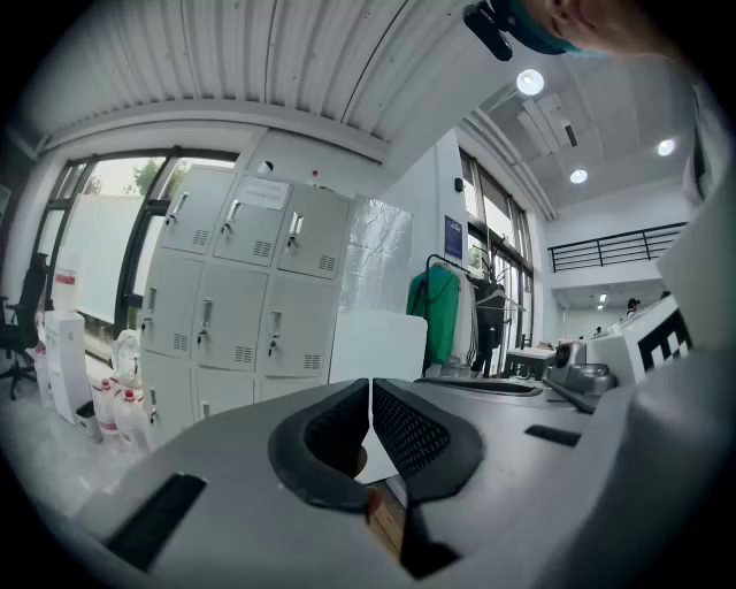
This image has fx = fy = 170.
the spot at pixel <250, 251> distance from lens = 646 mm.
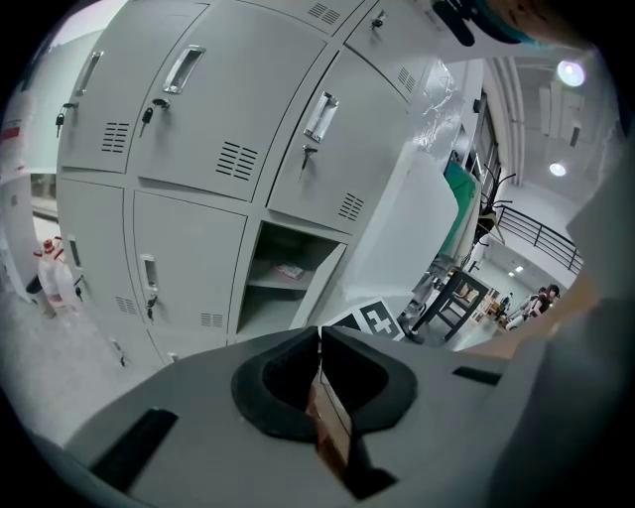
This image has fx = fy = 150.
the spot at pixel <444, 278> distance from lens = 940 mm.
